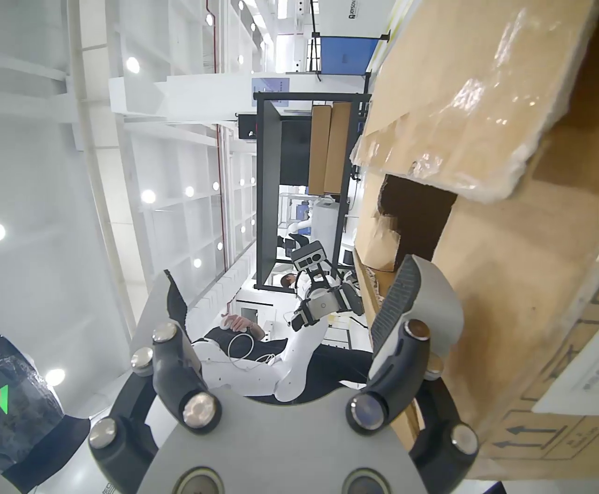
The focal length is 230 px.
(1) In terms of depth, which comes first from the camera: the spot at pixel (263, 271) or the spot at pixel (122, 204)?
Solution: The spot at pixel (263, 271).
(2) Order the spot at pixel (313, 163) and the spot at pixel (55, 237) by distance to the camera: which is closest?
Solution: The spot at pixel (313, 163).
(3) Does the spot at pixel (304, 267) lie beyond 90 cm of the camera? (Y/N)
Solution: N.
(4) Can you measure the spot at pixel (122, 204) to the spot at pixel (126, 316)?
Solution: 194.5 cm.
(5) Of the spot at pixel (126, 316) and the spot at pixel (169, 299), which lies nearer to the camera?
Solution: The spot at pixel (169, 299).
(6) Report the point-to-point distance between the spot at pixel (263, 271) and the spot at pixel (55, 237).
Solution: 345.8 cm.
